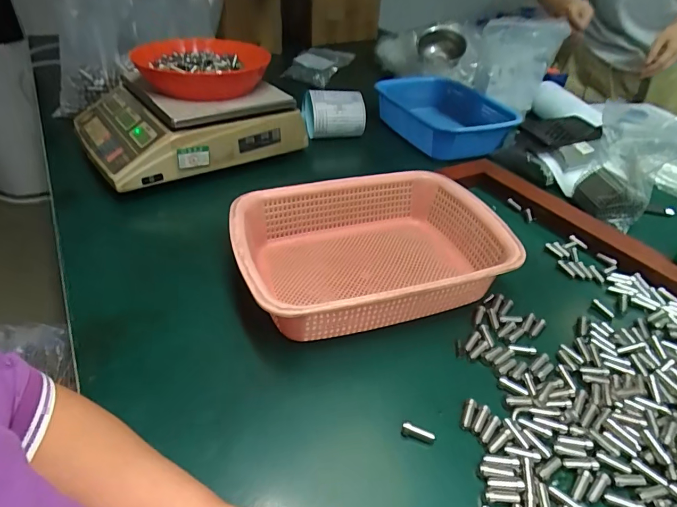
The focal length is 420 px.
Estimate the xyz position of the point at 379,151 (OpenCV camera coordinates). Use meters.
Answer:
(0.089, -0.220, 0.907)

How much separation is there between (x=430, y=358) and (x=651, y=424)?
0.193 metres

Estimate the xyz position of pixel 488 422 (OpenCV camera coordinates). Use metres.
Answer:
(0.130, 0.147, 0.364)

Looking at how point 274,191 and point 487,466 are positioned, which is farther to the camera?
point 274,191

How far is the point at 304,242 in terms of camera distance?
553 millimetres

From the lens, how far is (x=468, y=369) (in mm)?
416

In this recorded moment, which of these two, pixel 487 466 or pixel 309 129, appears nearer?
pixel 487 466

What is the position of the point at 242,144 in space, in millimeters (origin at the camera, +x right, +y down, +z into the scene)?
(-152, -173, 670)

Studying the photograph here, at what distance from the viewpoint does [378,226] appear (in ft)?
1.939

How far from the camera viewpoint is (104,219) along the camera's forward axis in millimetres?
729

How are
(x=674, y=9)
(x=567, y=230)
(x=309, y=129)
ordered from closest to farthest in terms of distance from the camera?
(x=567, y=230)
(x=309, y=129)
(x=674, y=9)

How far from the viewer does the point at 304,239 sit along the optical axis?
1.817 ft

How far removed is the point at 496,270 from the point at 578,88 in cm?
104.7

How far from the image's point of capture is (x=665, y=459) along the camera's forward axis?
13.61 inches

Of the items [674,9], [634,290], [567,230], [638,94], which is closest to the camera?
[634,290]

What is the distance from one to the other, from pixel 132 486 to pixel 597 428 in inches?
14.50

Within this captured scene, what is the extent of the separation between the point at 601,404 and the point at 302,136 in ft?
1.875

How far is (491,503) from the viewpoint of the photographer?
1.037ft

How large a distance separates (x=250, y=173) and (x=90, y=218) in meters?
0.305

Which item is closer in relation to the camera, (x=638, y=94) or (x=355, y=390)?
(x=355, y=390)

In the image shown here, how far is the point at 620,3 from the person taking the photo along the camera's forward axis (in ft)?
3.343

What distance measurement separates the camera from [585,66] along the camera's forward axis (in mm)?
1149

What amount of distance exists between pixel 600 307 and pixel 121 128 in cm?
72.2
